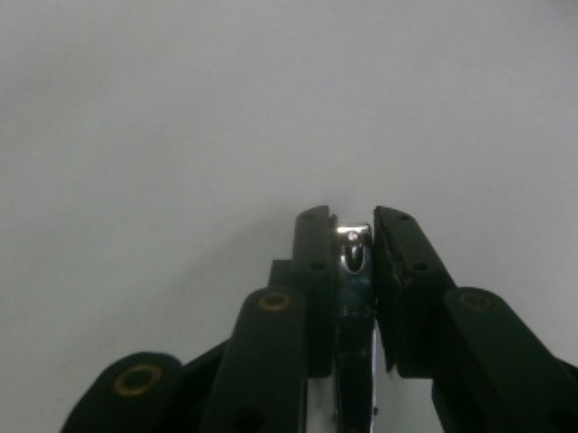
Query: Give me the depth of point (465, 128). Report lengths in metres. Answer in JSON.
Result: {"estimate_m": 0.135}
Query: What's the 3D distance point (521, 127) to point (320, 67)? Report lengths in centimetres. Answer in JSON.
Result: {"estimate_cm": 7.7}
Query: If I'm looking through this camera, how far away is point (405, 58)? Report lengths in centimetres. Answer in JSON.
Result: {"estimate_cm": 14.2}
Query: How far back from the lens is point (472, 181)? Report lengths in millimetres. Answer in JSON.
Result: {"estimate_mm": 128}
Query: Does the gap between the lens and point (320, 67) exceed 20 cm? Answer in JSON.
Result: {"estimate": false}
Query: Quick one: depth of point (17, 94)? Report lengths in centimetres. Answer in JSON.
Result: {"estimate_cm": 11.5}
